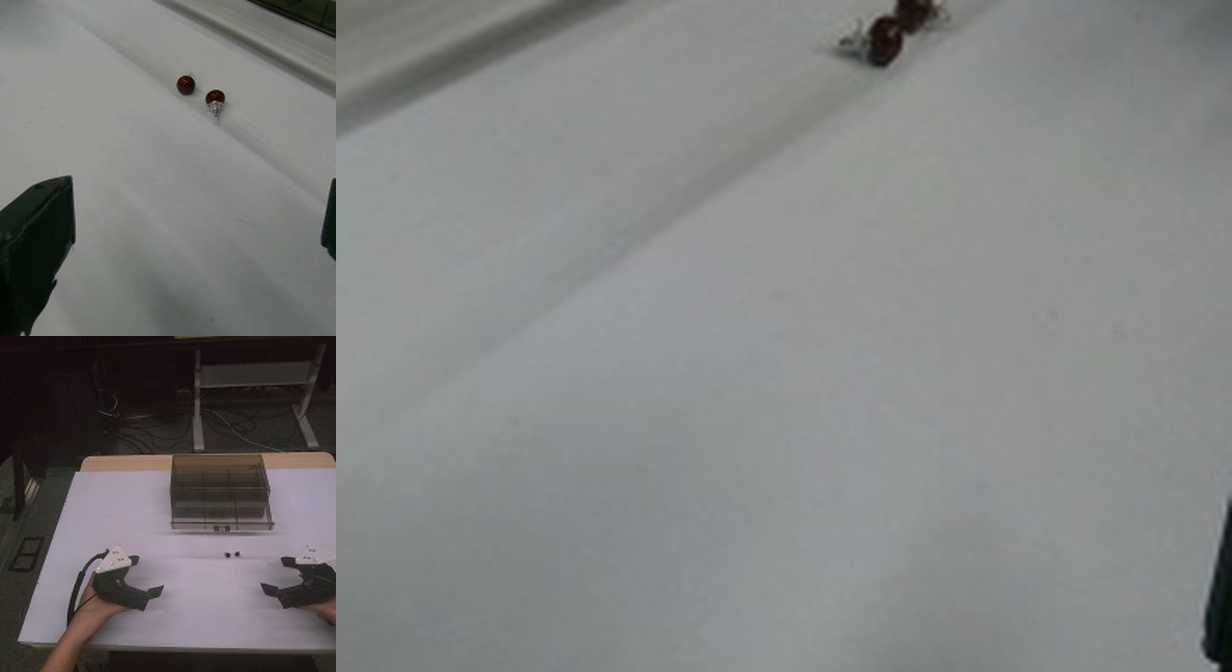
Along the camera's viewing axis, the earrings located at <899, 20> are 27.2 cm out.
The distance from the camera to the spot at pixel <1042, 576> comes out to 15.8 cm.
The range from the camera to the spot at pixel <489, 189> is 19.6 cm.
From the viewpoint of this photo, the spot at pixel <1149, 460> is 18.1 cm away.
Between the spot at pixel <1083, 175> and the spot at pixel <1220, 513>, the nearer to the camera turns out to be the spot at pixel <1220, 513>.
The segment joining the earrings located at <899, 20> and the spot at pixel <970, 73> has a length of 2.4 cm.
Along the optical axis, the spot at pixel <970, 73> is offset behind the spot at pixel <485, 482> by 12.2 cm.
